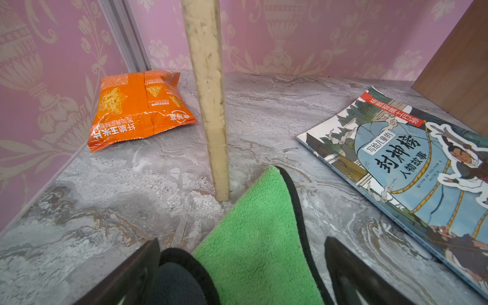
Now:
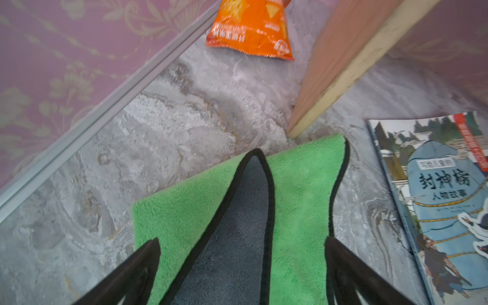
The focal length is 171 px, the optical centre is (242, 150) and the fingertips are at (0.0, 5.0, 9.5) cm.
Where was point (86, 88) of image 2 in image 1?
out of view
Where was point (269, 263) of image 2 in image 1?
out of view
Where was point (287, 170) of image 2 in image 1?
[230, 250]
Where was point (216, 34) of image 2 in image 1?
[98, 136]
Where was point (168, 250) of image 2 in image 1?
out of view
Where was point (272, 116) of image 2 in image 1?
[193, 188]
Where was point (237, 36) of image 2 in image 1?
[125, 127]
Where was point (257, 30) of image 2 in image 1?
[145, 113]
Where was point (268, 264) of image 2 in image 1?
out of view
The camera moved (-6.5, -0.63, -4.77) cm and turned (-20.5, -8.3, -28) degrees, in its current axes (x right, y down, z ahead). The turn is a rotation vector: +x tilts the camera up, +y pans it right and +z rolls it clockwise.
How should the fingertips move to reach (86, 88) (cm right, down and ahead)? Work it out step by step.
In image 1: out of view, so can't triangulate
Depth ≈ 19.2 cm
Right of the camera ≈ -17.5 cm
Down from the camera ≈ -6.5 cm
From the fingertips = (right, down, depth) - fingertips = (-17.5, -6.5, 19.2) - (0.0, 5.0, 9.5) = (-17.5, -11.5, 9.7) cm
Between the fingers? no
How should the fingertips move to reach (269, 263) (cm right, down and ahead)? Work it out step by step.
In image 1: out of view, so can't triangulate
Depth ≈ 16.9 cm
Right of the camera ≈ 2.7 cm
Down from the camera ≈ 10.5 cm
From the fingertips = (right, down, depth) - fingertips = (2.7, 10.5, 16.9) - (0.0, 5.0, 9.5) = (2.7, 5.5, 7.4) cm
Between the fingers? no
